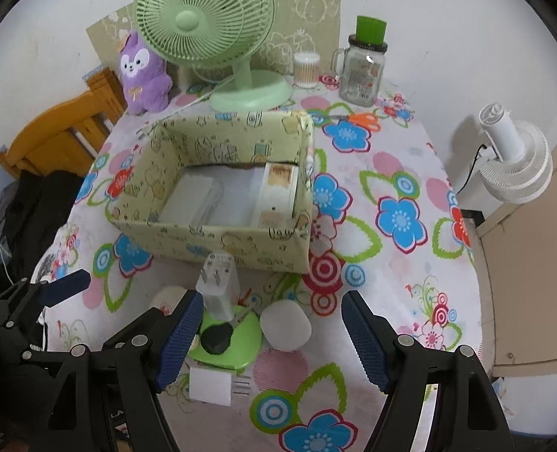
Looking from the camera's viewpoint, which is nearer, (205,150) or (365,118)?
(205,150)

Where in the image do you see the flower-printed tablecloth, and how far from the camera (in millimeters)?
(397, 173), 313 millimeters

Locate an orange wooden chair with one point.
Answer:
(65, 132)

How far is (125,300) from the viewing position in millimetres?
246

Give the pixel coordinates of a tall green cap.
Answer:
(371, 30)

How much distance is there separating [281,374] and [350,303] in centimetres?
16.2

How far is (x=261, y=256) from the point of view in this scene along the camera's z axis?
20.4 centimetres

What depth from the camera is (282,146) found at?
0.274 meters

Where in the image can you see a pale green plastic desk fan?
(205, 21)

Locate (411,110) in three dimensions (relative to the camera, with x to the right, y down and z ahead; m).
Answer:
(0.291, -0.256, 0.394)

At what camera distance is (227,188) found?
30.4cm

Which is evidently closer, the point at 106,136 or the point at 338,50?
the point at 338,50

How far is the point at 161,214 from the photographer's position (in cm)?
25.7

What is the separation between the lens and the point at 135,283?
25.5 cm

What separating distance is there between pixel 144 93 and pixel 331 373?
0.598 meters

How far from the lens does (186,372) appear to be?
0.676 feet

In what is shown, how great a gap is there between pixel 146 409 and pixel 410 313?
27.1 cm

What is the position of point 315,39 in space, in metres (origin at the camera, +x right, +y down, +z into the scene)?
(0.087, -0.417, 0.381)

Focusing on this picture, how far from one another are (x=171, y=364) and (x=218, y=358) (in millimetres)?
167

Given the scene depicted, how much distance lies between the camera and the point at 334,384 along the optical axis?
0.196m

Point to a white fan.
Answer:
(516, 158)
